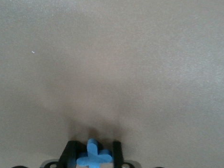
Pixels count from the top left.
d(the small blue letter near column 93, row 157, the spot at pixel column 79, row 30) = 3.9 inches
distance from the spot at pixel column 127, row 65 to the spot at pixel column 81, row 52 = 1.4 inches
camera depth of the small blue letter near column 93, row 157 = 5.7 inches
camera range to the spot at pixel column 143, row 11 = 5.3 inches
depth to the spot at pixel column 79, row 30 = 5.4 inches
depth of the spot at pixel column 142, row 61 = 5.6 inches
